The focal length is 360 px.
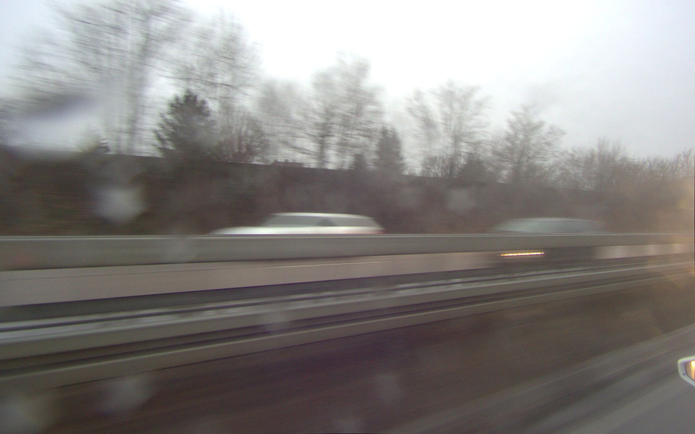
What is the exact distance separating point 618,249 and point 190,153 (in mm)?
21981

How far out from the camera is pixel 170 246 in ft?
8.21

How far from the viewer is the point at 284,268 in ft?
9.55

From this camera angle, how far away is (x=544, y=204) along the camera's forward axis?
37412 millimetres

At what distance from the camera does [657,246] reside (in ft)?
24.3

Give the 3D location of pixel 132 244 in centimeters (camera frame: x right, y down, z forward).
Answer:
(-145, 16, 239)

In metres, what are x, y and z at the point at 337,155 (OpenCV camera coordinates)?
(-0.89, -4.50, 26.02)

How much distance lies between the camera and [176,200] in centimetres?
2027

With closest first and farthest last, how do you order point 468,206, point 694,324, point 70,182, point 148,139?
1. point 694,324
2. point 148,139
3. point 70,182
4. point 468,206

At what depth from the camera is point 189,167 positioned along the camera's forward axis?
25.5m

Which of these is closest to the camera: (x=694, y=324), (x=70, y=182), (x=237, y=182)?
(x=694, y=324)

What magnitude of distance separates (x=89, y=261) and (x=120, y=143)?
2228cm

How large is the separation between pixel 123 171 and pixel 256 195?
7.89 metres

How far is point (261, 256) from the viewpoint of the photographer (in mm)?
2828

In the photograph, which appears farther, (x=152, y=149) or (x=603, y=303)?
(x=152, y=149)

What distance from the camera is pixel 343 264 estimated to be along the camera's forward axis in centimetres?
325

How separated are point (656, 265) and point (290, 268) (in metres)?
6.67

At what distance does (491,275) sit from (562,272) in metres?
1.20

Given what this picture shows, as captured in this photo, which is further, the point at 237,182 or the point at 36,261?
the point at 237,182

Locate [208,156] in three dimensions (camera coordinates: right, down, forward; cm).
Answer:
(-923, -396, 2323)

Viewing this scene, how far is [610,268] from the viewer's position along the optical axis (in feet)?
17.9

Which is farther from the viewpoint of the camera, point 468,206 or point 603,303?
point 468,206

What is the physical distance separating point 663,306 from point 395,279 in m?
5.06
